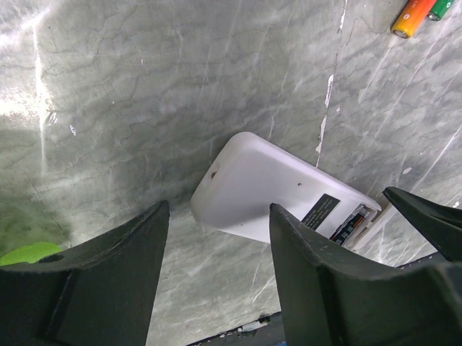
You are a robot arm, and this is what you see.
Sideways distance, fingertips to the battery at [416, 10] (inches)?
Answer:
3.7 in to the right, roughly.
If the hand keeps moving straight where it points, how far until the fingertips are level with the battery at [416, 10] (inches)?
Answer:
Still 2.5 in.
